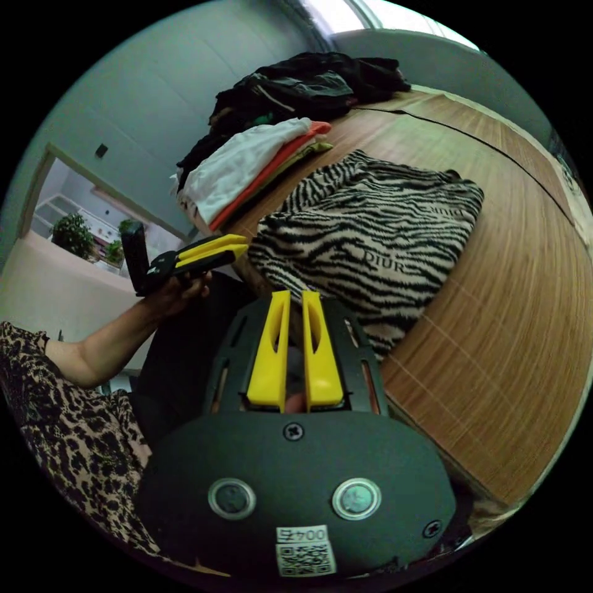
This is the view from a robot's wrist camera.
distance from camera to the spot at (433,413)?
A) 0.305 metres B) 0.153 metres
B

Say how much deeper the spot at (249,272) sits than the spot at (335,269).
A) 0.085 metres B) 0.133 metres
B

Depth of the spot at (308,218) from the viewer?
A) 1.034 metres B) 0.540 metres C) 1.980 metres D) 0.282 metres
D

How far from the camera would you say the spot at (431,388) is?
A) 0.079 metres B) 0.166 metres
B

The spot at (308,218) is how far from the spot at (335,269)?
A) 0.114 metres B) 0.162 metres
A

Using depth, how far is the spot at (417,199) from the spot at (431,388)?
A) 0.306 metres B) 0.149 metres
A

